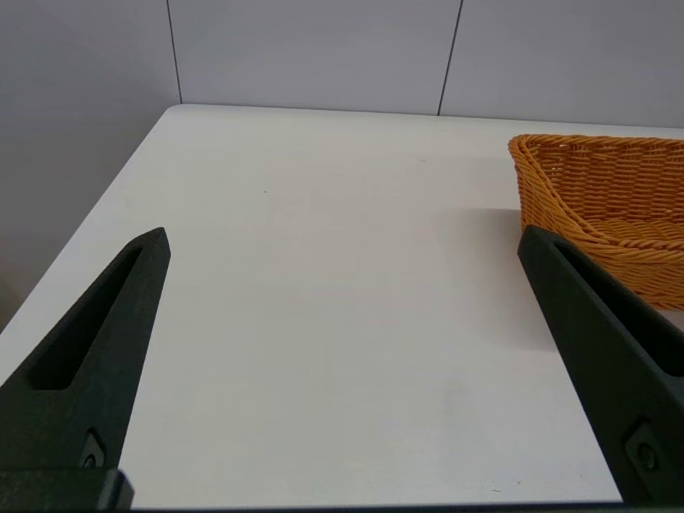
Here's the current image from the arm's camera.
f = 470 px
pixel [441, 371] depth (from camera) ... 35.8 cm
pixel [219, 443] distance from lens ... 29.4 cm
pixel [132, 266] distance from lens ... 9.9 cm
